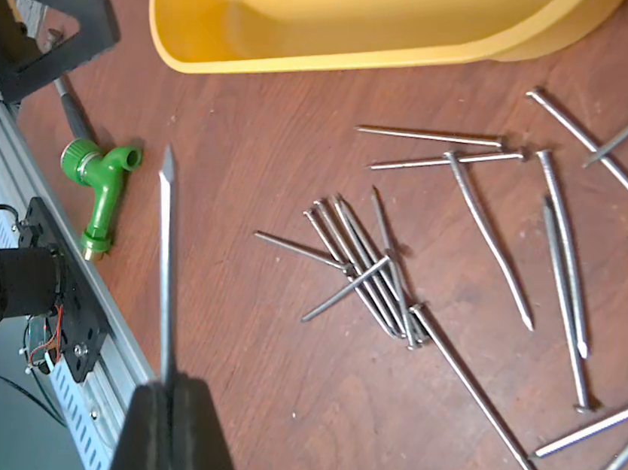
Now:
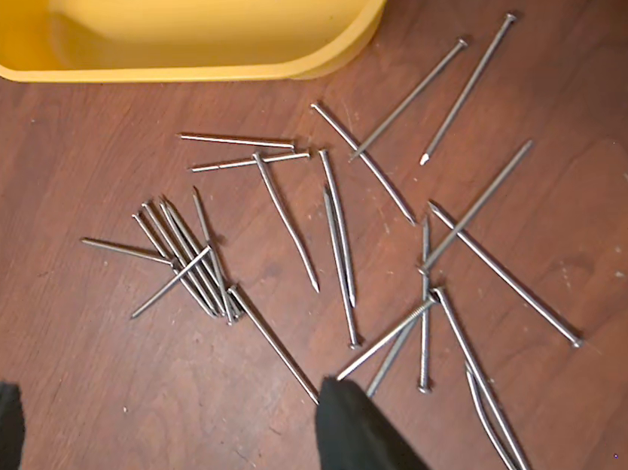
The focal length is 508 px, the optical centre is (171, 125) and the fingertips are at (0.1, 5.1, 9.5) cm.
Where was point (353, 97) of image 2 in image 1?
[593, 81]
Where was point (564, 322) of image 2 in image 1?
out of view
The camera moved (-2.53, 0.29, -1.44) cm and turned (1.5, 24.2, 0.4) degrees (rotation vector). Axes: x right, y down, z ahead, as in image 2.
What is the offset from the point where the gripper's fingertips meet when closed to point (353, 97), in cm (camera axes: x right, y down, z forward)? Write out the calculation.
Same point in image 1: (593, 81)
Lens distortion: small
Without the rotation = (593, 81) rotated by (-1.5, -24.2, -0.4) degrees = (311, 100)
Parallax in x = 311 - 353 = -42 px
Pixels from centre = 311 - 171 = 140 px
Depth = (focal length * move right - pixels from centre * move ahead) / parallax = (508 * (-2.53) - 140 * (-1.44)) / (-42) = (-1285.24 - (-201.6)) / (-42) = -1083.64 / (-42) = 25.8 cm
Right of the camera = (x - centre x) * depth / focal length = (353 - 171) * 25.8 / 508 = 9.2 cm
Down from the camera = (y - centre y) * depth / focal length = (97 - 125) * 25.8 / 508 = -1.4 cm
From the fingertips = (right, down, depth) - fingertips = (9.2, -1.4, 25.8) - (0.1, 5.1, 9.5) = (9.1, -6.5, 16.3) cm
Between the fingers? no
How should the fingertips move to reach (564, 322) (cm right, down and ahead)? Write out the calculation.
Same point in image 1: out of view, so can't triangulate
Depth by eye: about 21.1 cm
Right of the camera: about 16.4 cm
Down from the camera: about 7.7 cm
From the fingertips = (right, down, depth) - fingertips = (16.4, 7.7, 21.1) - (0.1, 5.1, 9.5) = (16.3, 2.6, 11.6) cm
Between the fingers? no
